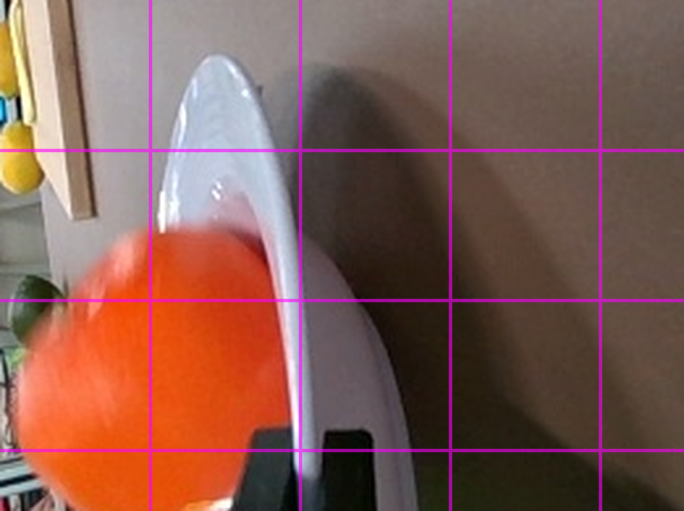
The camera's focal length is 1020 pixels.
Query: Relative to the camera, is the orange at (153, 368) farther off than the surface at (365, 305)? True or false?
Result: false
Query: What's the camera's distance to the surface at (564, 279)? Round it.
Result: around 16 cm
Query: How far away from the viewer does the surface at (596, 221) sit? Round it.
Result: around 15 cm
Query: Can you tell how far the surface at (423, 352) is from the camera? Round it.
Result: around 21 cm
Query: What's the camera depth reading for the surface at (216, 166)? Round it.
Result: around 26 cm
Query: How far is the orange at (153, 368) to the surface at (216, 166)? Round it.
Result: around 7 cm
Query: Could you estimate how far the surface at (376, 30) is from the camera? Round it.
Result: around 21 cm
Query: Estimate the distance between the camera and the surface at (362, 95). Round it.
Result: around 22 cm
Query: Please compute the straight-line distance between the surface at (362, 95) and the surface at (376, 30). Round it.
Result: around 2 cm
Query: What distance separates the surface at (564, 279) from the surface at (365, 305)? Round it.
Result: around 9 cm
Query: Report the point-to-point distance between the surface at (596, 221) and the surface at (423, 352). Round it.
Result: around 7 cm
